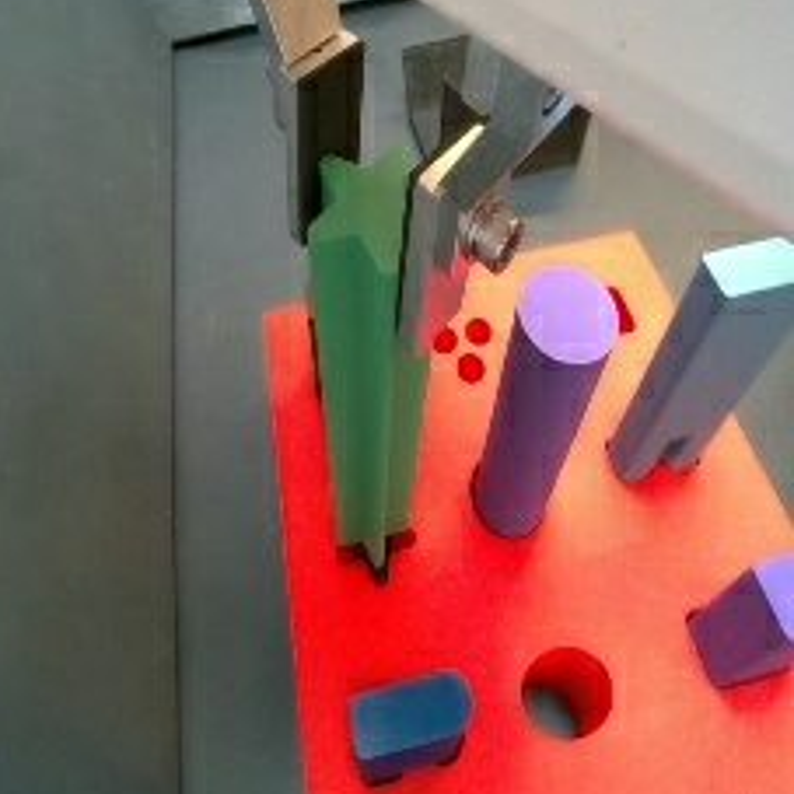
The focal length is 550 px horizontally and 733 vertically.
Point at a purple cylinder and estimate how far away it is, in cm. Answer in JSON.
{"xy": [533, 403], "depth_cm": 19.1}
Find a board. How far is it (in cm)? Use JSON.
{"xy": [617, 613], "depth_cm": 23.5}
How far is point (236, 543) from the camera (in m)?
0.313
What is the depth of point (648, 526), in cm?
25.1
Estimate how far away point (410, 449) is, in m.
0.197
